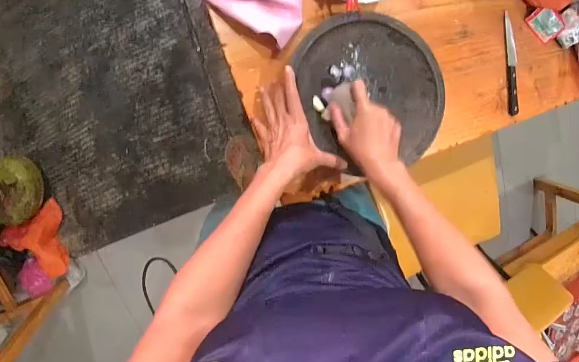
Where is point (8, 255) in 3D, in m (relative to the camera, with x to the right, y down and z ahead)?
(-1.100, 0.258, 1.061)

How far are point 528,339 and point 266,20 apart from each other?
1.701 ft

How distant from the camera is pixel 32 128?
109.1cm

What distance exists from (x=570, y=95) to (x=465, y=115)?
1.117 ft

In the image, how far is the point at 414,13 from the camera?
55.0cm

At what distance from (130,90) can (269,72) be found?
0.835 m

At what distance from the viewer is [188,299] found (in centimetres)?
31.6

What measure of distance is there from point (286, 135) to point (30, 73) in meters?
1.181

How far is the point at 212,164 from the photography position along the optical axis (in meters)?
1.268

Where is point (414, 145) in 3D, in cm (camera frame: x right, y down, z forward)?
(20.1, -5.9, 55.5)

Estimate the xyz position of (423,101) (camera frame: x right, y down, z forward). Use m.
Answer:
(0.214, -0.131, 0.539)

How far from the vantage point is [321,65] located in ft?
1.719

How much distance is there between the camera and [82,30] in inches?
42.59

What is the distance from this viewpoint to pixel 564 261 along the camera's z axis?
3.110 feet

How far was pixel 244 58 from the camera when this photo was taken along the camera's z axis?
532 mm

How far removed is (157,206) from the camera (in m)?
1.262
